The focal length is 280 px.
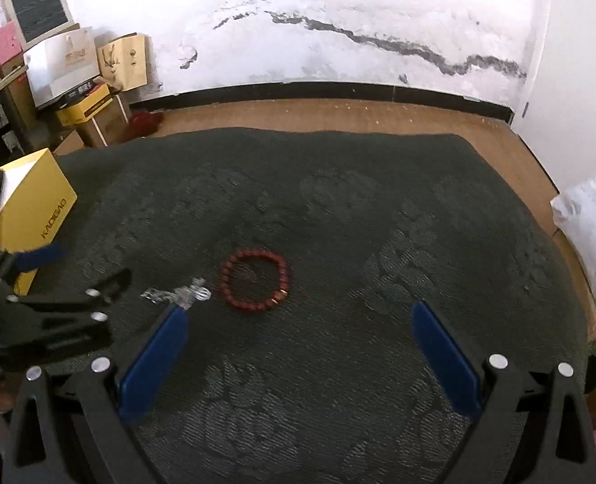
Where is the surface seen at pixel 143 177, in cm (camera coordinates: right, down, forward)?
(-23.3, -9.4, 36.2)

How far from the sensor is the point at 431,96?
4.206 ft

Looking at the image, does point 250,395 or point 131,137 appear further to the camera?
point 131,137

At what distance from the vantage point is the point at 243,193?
322 millimetres

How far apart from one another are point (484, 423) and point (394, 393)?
15.7cm

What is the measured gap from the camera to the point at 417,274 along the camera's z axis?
9.53 inches

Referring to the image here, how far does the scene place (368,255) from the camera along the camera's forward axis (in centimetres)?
25.9

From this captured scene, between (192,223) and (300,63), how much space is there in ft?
4.43

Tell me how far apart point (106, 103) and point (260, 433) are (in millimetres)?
1620

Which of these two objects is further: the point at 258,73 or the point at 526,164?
the point at 258,73

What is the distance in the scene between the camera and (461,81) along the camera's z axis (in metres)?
1.17

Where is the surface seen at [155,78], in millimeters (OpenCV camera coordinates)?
(-900, -1007, 1339)

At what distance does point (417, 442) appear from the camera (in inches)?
6.04

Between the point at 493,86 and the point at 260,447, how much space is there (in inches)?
72.88

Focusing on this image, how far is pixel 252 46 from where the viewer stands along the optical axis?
3.928 feet

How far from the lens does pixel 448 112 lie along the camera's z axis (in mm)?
1312

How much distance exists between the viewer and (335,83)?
1328 millimetres

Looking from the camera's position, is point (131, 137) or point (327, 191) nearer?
point (327, 191)

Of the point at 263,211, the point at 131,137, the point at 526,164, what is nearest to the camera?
the point at 263,211

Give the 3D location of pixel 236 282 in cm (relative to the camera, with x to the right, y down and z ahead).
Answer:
(-5.7, 3.8, 25.1)

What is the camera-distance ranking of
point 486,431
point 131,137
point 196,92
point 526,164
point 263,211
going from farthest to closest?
point 196,92
point 131,137
point 526,164
point 263,211
point 486,431

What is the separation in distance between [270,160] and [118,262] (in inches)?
9.22

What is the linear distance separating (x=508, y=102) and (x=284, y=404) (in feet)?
6.26
